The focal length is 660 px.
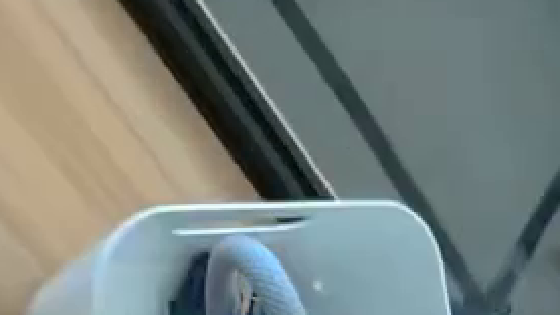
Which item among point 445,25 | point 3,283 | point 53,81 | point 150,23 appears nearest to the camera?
point 3,283

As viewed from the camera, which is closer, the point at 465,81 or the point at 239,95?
the point at 239,95

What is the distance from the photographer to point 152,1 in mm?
290

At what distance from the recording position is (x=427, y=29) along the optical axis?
205.5cm

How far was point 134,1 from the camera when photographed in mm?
298

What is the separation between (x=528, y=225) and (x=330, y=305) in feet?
6.613

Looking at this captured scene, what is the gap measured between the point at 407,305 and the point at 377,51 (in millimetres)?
1663

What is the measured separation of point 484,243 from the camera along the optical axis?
1.976 metres

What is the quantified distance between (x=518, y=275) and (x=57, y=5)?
1980mm

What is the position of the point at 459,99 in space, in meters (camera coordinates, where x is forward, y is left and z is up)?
(2.077, -0.523, 0.165)

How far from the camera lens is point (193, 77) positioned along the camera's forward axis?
304 millimetres

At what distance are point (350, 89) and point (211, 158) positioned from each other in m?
1.478

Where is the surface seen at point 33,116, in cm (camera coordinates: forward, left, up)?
(25.6, 9.9, 1.7)

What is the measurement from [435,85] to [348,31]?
35.7 centimetres

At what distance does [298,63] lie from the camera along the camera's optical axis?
1.662 metres

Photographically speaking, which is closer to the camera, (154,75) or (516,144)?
(154,75)

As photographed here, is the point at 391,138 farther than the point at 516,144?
No

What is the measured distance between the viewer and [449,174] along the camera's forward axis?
195.1 centimetres

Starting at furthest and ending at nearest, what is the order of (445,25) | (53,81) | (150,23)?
(445,25) > (150,23) > (53,81)

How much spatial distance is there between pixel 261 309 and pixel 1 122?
0.194m

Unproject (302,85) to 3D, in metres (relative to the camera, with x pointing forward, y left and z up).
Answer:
(1.649, -0.047, 0.171)

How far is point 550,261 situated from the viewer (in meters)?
2.185

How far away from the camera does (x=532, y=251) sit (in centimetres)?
213.0
